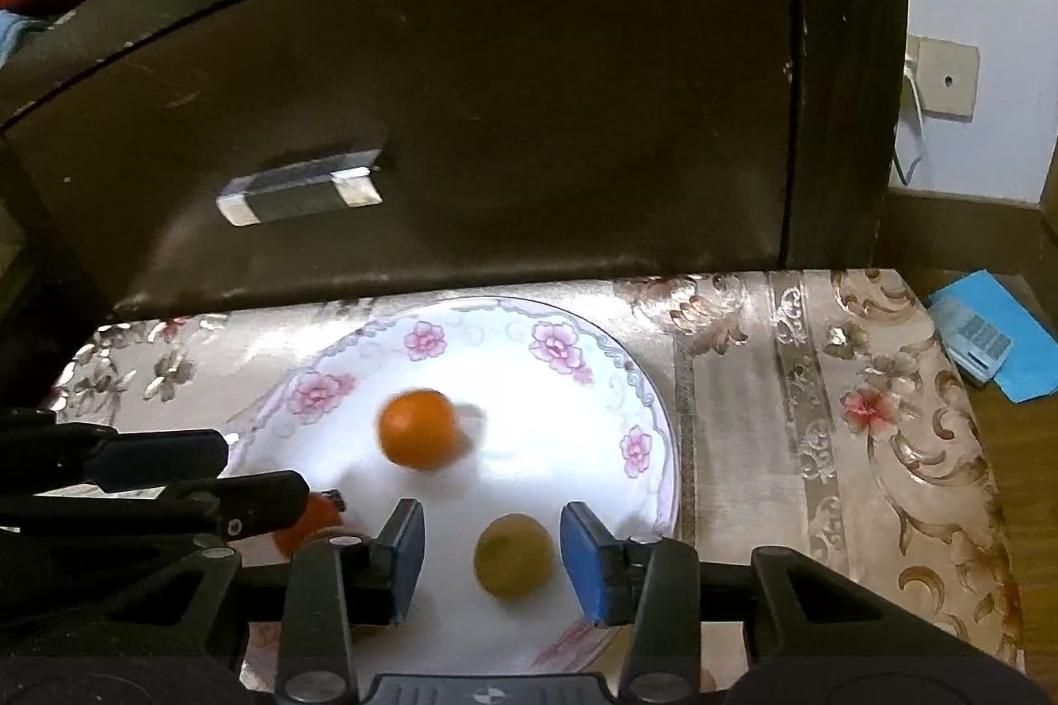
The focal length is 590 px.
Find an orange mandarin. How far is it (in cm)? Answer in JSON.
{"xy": [417, 430], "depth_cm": 22.5}
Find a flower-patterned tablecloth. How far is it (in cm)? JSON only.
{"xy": [847, 416], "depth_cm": 20.5}
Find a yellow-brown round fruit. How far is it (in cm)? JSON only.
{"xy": [514, 557], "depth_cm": 18.2}
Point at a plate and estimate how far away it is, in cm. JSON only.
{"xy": [570, 321], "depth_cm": 23.3}
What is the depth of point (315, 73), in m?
0.224
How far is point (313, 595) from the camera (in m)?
0.075
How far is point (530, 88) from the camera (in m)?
0.216
